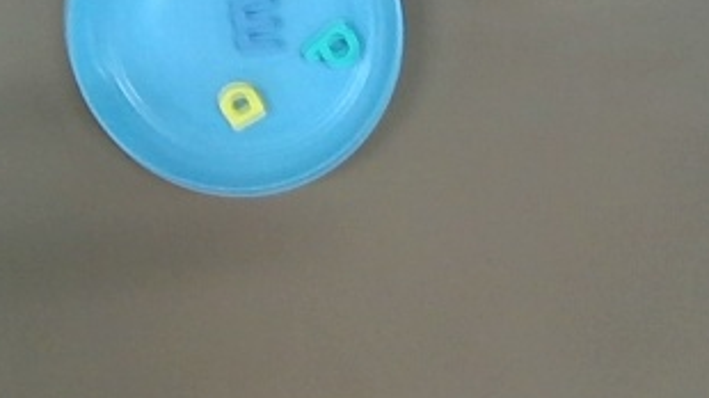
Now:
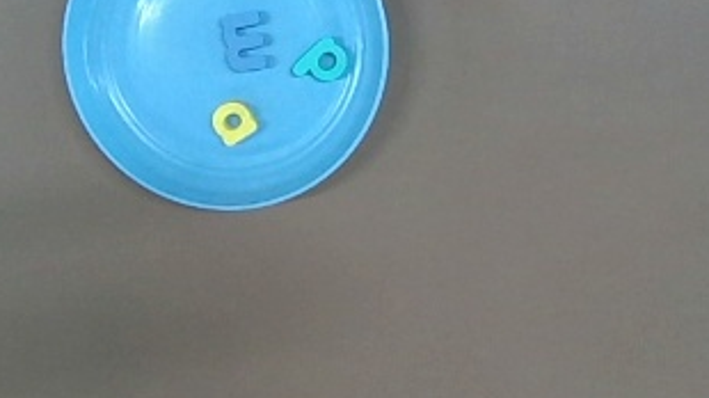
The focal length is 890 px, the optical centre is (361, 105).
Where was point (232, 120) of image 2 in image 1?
[239, 102]
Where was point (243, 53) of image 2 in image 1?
[252, 35]
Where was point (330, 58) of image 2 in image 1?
[342, 43]
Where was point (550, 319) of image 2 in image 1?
[552, 308]
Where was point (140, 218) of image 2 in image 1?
[143, 198]
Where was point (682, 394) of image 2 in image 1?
[679, 384]
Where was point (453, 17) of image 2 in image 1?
[469, 4]
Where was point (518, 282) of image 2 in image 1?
[522, 272]
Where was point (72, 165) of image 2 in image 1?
[73, 143]
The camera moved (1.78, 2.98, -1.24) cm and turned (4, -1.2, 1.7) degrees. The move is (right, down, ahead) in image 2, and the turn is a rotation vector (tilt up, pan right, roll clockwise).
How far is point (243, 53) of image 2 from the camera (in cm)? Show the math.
In image 1: (252, 35)
Lens distortion: small
Corrected for the turn = (252, 35) rotated by (-4, 1.2, -1.7) degrees = (270, 100)
Parallax in y = 100 - 53 = 47 px
Pixels from centre = 100 - 105 = -5 px
Depth = (focal length * move down - pixels from centre * move ahead) / parallax = (890 * 2.98 - (-5) * (-1.24)) / 47 = (2652.2 - 6.2) / 47 = 2646 / 47 = 56.3 cm
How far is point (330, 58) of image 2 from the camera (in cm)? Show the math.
In image 1: (342, 43)
Lens distortion: small
Corrected for the turn = (342, 43) rotated by (-4, 1.2, -1.7) degrees = (360, 106)
Parallax in y = 106 - 58 = 48 px
Pixels from centre = 106 - 105 = 1 px
Depth = (focal length * move down - pixels from centre * move ahead) / parallax = (890 * 2.98 - 1 * (-1.24)) / 48 = (2652.2 - (-1.24)) / 48 = 2653.44 / 48 = 55.3 cm
